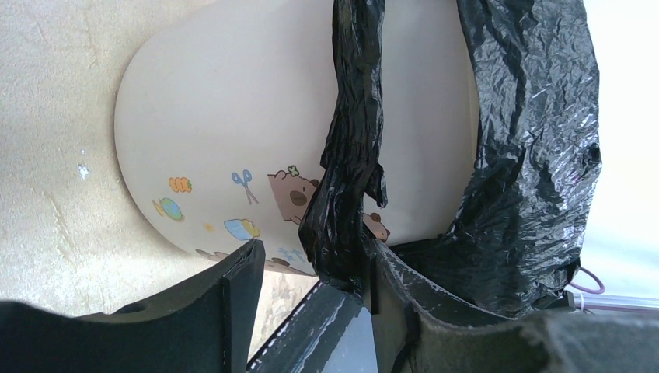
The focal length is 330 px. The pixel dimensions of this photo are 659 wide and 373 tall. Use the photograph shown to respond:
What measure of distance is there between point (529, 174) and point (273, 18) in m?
0.129

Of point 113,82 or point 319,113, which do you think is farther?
point 113,82

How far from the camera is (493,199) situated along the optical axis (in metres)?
0.120

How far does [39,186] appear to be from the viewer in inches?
7.43

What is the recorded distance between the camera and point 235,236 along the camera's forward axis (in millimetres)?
197

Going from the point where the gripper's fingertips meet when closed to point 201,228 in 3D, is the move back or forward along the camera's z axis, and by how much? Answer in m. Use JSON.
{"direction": "forward", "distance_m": 0.062}

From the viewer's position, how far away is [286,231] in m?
0.173

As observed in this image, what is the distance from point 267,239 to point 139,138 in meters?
0.106

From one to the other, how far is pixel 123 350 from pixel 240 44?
5.91 inches

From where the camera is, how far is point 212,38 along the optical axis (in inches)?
6.93

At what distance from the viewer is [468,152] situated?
0.404 feet

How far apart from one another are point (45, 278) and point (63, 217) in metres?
0.036

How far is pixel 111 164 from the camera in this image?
0.741 feet

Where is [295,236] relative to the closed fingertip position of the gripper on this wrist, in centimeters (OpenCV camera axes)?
(-1.2, -0.1, 2.3)

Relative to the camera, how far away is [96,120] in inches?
8.58

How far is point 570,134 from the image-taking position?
4.55 inches

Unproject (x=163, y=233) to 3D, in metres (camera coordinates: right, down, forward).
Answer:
(-0.122, 0.031, 0.238)

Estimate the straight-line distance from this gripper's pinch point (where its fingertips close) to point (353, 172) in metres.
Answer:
0.040

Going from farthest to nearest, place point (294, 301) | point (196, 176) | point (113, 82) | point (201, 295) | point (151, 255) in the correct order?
point (294, 301), point (151, 255), point (113, 82), point (196, 176), point (201, 295)

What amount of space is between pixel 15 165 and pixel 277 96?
15.2 centimetres

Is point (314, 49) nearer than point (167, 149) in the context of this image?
Yes

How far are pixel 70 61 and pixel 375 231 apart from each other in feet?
0.709

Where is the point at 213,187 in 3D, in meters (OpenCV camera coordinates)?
(-0.067, -0.001, 0.185)

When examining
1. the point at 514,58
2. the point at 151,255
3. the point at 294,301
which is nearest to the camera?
the point at 514,58

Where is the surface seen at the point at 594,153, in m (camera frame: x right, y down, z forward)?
(0.093, -0.013, 0.118)

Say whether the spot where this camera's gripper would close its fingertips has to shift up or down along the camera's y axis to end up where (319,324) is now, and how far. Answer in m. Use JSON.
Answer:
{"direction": "down", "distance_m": 0.167}
